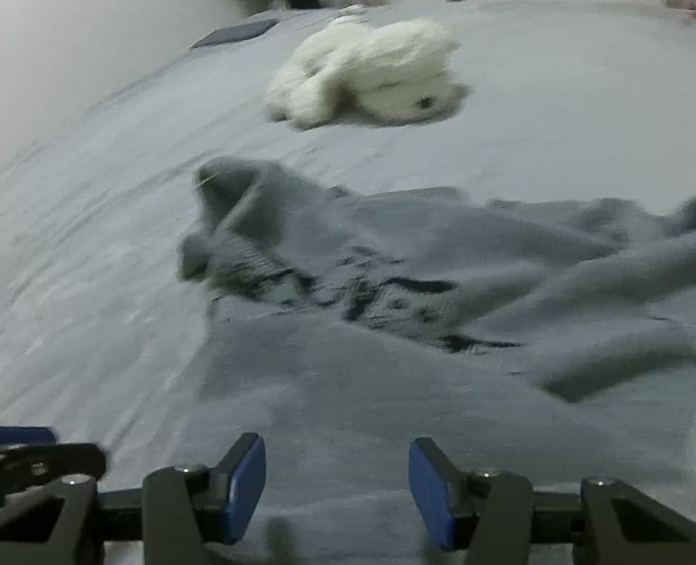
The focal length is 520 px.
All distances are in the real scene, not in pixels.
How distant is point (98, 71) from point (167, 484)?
2.05 meters

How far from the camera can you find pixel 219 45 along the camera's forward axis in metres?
1.38

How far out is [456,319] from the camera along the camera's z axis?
0.29 metres

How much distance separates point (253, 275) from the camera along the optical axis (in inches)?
12.70

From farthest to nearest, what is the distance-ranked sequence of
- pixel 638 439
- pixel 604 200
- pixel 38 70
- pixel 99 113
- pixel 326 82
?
1. pixel 38 70
2. pixel 99 113
3. pixel 326 82
4. pixel 604 200
5. pixel 638 439

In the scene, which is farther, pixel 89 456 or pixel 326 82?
pixel 326 82

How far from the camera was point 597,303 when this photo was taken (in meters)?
0.27

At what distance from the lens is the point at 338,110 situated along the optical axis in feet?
2.08

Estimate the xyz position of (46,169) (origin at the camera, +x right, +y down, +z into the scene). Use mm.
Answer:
(-521, -206, 783)

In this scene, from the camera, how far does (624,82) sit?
1.950 ft

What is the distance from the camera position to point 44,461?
0.18 meters

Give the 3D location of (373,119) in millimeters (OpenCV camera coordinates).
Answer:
(30, -194, 597)

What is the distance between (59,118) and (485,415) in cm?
189.7

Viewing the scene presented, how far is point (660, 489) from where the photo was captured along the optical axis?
0.601 feet

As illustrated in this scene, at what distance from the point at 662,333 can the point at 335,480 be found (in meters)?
0.18

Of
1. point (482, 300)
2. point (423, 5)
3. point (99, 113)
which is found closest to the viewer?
point (482, 300)

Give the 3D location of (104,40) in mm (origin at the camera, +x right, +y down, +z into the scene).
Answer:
(-929, -954, 1703)

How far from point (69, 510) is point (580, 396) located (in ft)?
0.74

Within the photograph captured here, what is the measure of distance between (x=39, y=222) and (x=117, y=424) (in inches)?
16.95

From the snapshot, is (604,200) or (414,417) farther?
(604,200)

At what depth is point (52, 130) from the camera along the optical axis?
3.423 ft

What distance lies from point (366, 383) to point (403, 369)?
0.02 metres

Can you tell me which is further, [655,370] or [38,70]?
[38,70]
